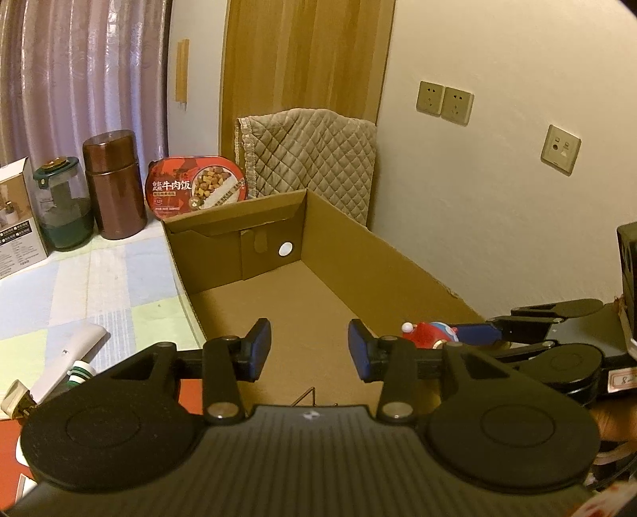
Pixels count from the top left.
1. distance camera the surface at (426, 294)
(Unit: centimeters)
29.1 centimeters
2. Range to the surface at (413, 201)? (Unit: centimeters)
84.8 centimeters
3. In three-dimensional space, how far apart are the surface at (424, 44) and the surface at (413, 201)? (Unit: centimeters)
47.5 centimeters
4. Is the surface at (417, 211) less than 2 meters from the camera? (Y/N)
Y
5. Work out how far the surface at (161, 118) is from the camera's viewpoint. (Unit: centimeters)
114.0 centimeters
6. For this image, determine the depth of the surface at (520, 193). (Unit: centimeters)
57.0 centimeters
